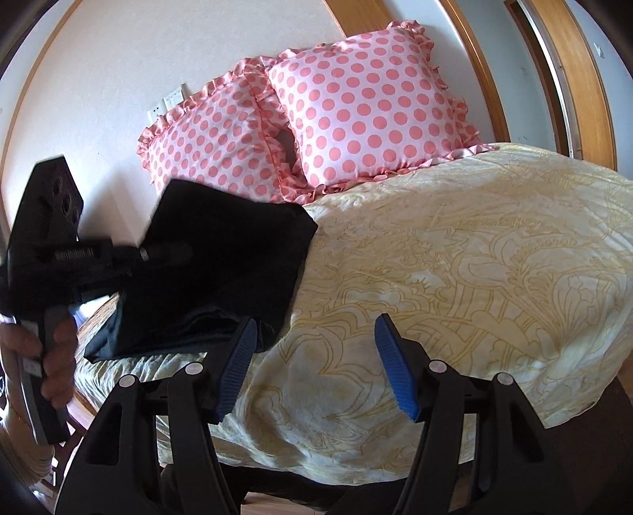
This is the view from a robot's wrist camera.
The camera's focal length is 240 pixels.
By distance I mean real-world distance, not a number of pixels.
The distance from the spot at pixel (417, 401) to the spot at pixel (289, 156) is 601 mm.
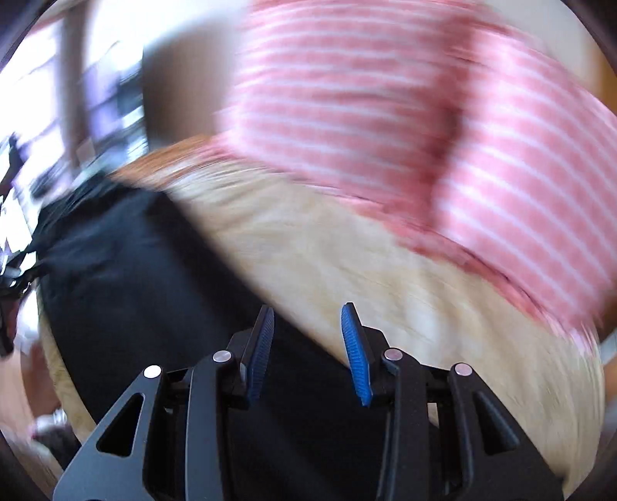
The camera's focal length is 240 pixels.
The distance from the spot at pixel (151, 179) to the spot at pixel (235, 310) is 343 mm.
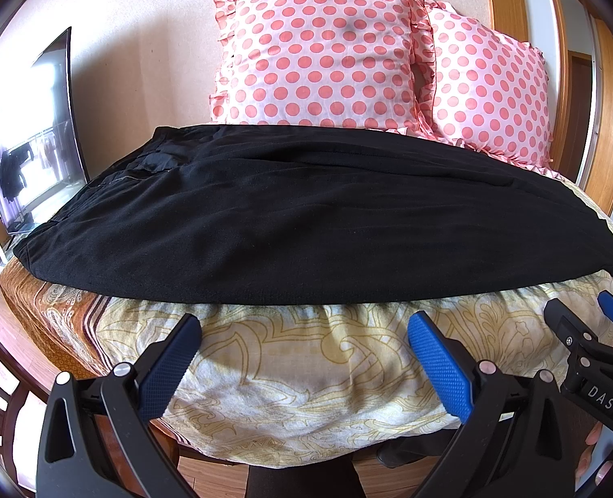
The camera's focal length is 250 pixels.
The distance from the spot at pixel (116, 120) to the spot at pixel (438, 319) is 929 mm.
